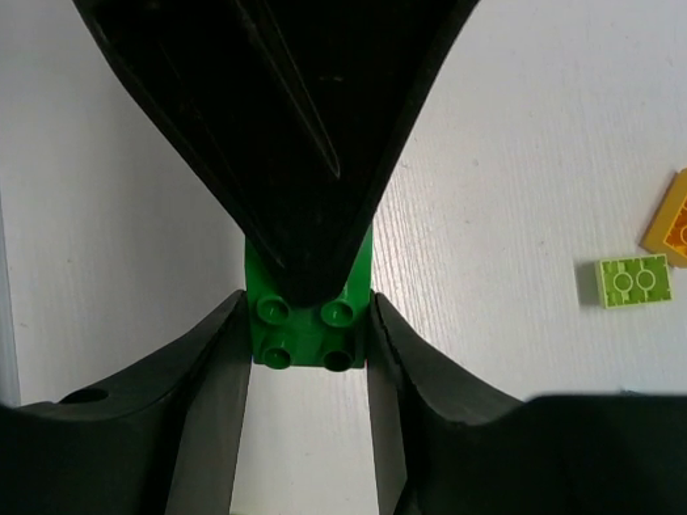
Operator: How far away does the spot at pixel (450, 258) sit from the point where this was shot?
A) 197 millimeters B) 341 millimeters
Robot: B
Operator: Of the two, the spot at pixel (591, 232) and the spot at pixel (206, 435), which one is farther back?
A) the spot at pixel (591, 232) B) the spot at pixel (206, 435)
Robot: A
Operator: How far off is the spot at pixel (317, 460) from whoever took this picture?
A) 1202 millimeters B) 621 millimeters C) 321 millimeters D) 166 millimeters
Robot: C
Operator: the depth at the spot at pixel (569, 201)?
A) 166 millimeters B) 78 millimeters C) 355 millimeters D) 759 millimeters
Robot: C
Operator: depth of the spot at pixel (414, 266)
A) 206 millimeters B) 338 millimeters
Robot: B
